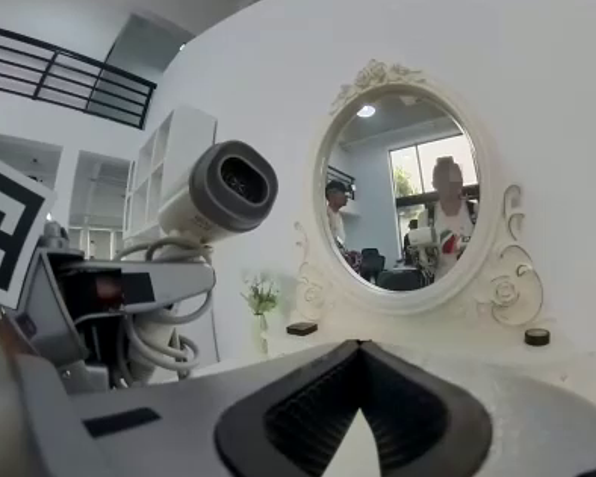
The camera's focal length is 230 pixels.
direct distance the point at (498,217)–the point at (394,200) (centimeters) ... 26.5
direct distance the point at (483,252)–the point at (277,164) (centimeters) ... 72.6
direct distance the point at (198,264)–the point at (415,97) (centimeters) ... 64.4
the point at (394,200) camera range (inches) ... 21.9
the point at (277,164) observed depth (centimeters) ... 84.2
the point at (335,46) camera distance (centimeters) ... 70.2
